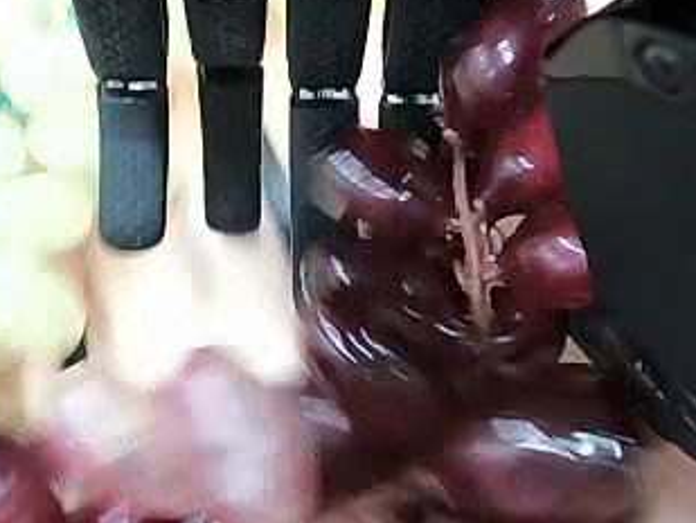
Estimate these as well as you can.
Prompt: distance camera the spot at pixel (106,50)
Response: 10.8cm

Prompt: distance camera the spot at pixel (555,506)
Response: 9.8cm

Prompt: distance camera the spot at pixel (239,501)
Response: 10.1cm

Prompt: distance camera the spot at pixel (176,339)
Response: 16.1cm

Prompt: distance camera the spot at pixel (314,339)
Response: 10.8cm

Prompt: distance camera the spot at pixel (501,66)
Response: 9.6cm

